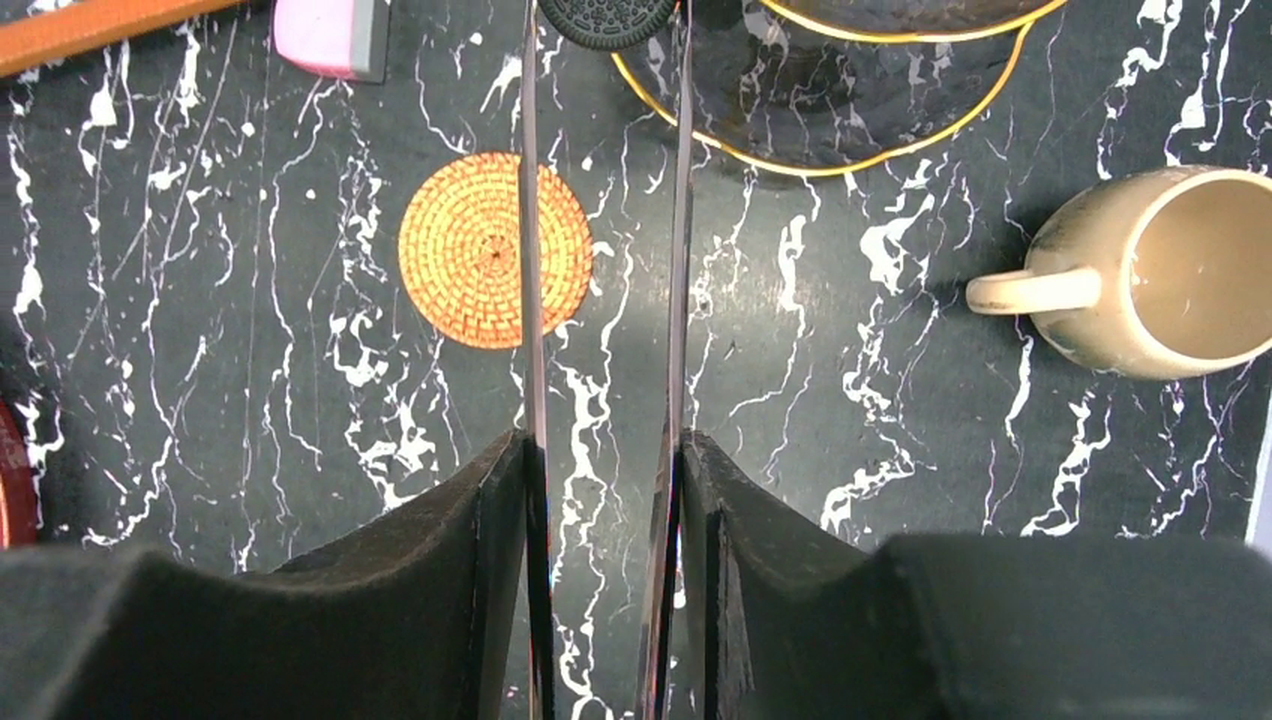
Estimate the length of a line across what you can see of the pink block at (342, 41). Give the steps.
True size ≈ 5.6 cm
Edges: (275, 41), (386, 41)
Size in pixels = 386 - 275 = 111 px
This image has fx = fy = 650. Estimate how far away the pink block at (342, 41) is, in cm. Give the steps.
Distance from the camera = focal length * true size / size in pixels = 650 * 5.6 / 111 = 32.8 cm
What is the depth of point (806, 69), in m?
0.356
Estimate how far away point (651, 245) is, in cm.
36.5
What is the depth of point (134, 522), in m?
0.375
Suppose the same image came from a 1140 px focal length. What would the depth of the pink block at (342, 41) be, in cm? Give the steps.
Distance from the camera = focal length * true size / size in pixels = 1140 * 5.6 / 111 = 57.5 cm
